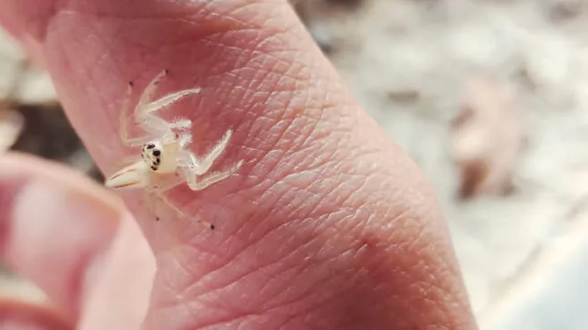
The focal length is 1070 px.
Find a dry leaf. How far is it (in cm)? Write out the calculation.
Pixel: (487, 137)
Edges: (483, 193), (491, 79)
Apparent span = √((491 − 483)² + (193 − 79)²) = 114 px
Actual span ≈ 4.0 cm
Distance from the camera = focal length × actual span / apparent span = 1070 × 4.0 / 114 = 37.5 cm
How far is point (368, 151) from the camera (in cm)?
23.3
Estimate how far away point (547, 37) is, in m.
0.39
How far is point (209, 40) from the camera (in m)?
0.23
